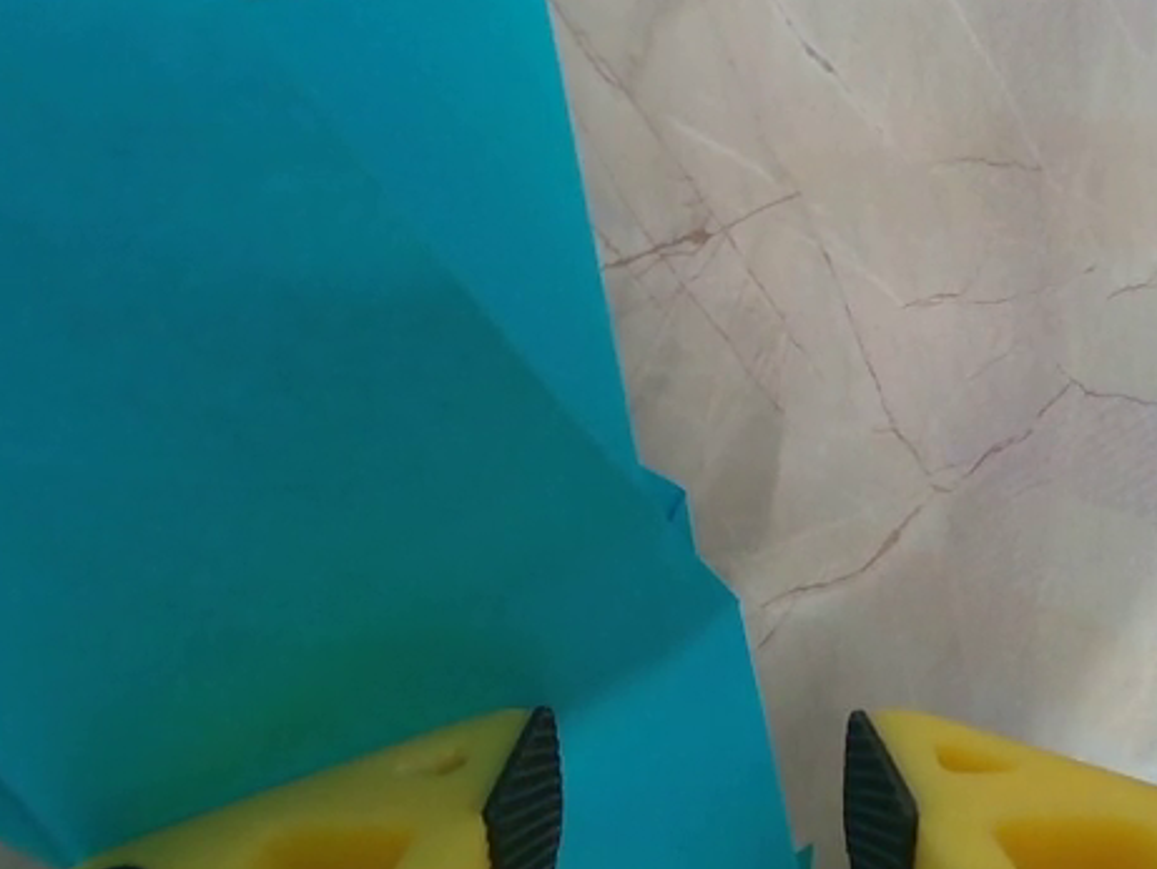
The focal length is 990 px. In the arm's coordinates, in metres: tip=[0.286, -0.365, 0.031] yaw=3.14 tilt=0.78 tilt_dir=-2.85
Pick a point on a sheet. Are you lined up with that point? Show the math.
Sheet: pixel (229, 410)
Spot straight below the gripper: (638, 722)
Error right in the picture: about -0.034 m
Error up in the picture: about 0.040 m
Picture right, in the arm's axes = (cos(yaw), sin(yaw)) = (cos(3.14), sin(3.14)) = (-1.000, 0.002)
Picture up, in the arm's axes = (-sin(yaw), cos(yaw)) = (-0.002, -1.000)
Move = error right * picture right + error up * picture up = -0.034 * (-1.000, 0.002) + 0.040 * (-0.002, -1.000) = (0.034, -0.040) m
New position = tip + move = (0.286, -0.365) + (0.034, -0.040) = (0.320, -0.405) m
Distance to move = sqrt(0.034^2 + (-0.040)^2) = 0.052 m
Lined up (within 0.02 m)? 0.052 >= 0.02, so no
